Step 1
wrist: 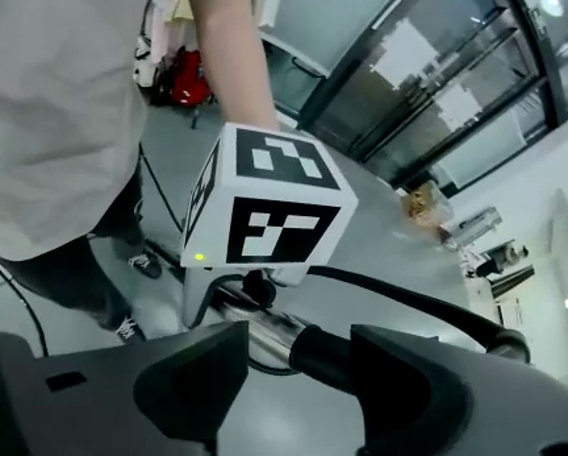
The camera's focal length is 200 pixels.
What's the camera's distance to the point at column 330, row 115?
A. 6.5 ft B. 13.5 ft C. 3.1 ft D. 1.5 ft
A
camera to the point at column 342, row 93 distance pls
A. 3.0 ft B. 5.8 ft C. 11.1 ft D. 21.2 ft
B
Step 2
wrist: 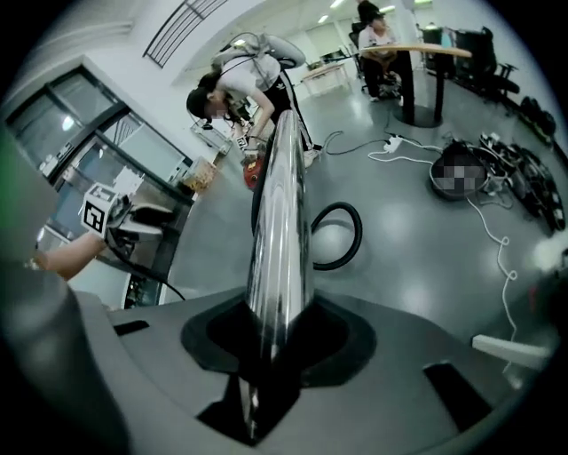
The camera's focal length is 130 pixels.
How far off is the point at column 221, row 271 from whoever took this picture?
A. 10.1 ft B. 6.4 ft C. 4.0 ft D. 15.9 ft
C
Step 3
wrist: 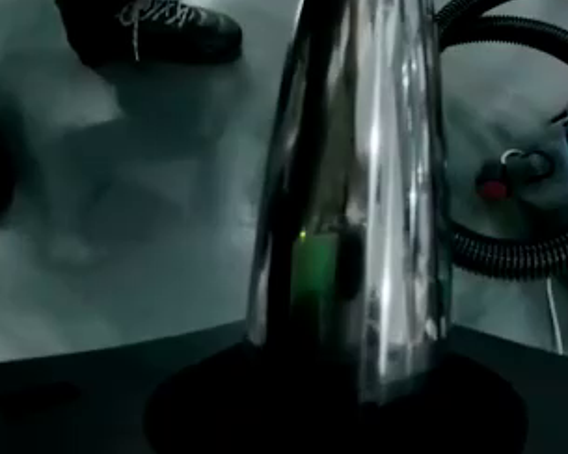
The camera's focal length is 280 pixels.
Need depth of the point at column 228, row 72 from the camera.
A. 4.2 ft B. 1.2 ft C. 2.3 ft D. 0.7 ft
B
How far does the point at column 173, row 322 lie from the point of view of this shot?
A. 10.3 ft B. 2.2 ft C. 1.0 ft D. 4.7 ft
C
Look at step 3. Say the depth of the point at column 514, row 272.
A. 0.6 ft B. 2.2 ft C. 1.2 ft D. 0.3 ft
A
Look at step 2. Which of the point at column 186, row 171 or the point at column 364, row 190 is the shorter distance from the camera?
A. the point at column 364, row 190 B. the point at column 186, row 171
A
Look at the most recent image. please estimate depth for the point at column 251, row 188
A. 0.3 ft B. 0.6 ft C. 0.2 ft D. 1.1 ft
D
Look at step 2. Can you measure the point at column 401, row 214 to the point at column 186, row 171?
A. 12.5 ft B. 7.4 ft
A
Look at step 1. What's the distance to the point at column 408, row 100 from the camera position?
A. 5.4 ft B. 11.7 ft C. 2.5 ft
A
